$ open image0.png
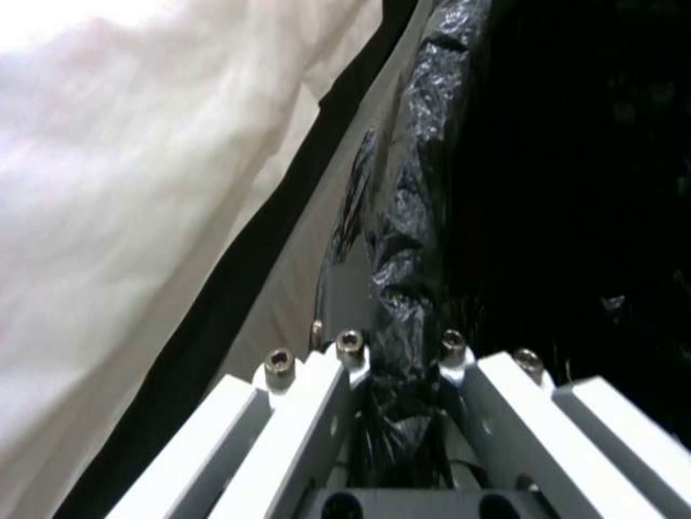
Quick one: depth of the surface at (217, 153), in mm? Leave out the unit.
308
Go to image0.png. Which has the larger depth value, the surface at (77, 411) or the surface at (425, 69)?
surface at (77, 411)
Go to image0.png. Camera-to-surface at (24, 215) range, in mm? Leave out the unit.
185
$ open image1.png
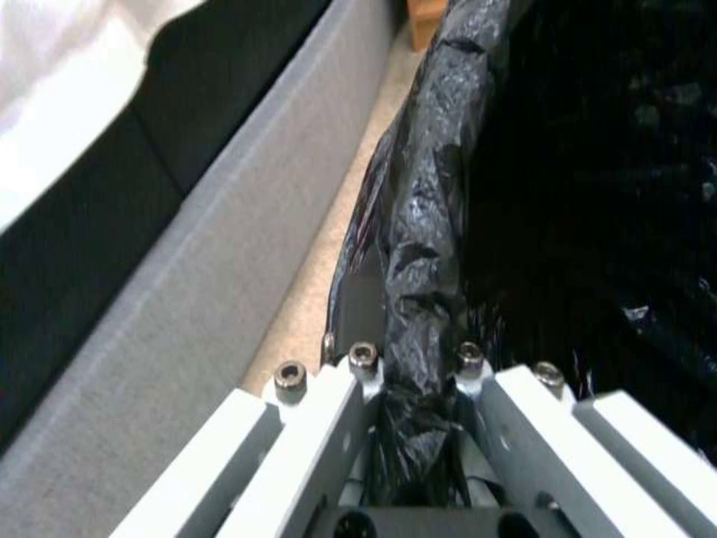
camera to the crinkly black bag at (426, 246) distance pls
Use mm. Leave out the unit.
103
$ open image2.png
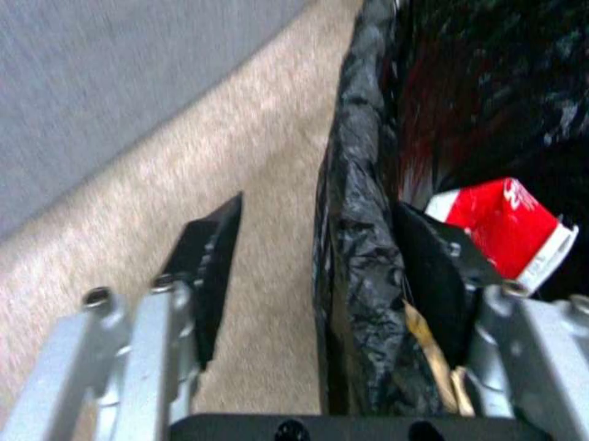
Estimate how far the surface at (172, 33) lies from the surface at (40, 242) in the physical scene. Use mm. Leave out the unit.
229
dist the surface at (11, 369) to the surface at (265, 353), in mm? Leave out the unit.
248
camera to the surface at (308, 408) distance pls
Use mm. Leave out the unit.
315
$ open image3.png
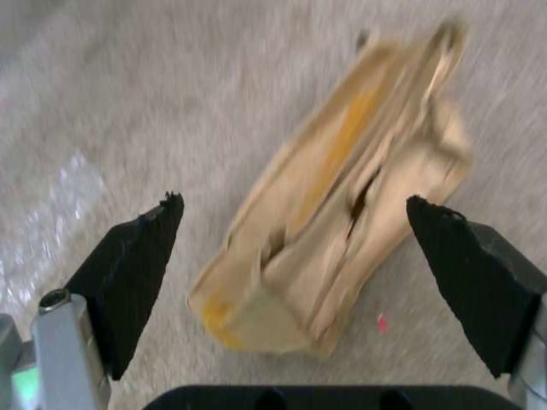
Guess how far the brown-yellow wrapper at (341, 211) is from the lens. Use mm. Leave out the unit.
154
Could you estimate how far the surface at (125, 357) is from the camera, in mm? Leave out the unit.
78
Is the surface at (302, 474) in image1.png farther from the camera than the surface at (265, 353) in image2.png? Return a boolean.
false
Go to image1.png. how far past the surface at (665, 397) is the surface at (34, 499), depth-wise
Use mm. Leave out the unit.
101
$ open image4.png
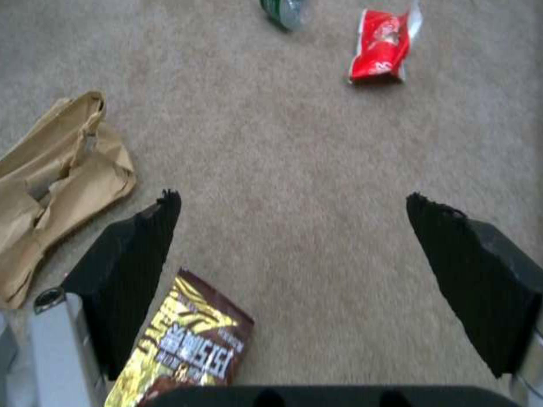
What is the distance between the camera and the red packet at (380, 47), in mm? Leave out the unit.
414
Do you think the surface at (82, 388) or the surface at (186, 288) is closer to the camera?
surface at (82, 388)
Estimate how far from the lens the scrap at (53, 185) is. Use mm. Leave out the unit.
244
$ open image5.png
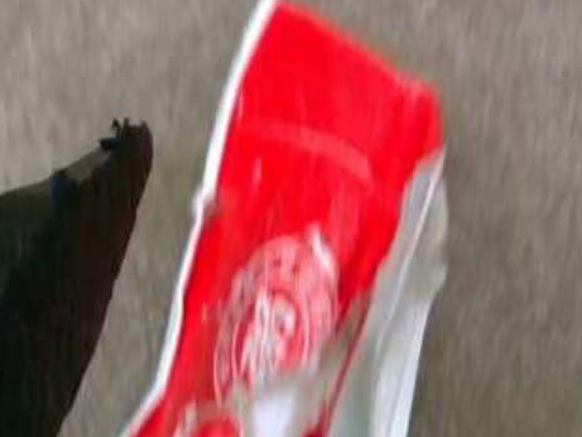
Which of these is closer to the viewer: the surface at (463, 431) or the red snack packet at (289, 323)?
red snack packet at (289, 323)
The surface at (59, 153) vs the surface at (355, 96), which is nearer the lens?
surface at (355, 96)
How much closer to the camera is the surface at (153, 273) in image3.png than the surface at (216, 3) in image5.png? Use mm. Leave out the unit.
143
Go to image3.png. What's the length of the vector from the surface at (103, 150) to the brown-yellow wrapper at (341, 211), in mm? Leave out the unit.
215
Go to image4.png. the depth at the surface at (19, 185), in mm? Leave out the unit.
233
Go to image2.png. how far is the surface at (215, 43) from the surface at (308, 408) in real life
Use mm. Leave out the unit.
352
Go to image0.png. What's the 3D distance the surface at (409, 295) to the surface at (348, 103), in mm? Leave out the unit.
613
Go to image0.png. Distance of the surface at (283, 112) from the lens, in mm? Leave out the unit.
401
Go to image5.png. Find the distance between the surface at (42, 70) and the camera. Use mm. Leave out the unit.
235
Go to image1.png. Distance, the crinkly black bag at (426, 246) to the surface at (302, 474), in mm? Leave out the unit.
57
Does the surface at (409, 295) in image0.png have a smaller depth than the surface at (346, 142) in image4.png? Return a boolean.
true
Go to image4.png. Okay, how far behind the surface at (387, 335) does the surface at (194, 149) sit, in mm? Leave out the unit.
73
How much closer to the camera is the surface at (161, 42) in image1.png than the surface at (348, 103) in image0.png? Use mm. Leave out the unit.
272
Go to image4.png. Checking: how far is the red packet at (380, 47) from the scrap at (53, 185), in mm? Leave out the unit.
422
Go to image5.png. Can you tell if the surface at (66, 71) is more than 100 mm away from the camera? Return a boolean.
true
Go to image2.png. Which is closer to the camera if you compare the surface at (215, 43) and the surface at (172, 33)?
surface at (172, 33)
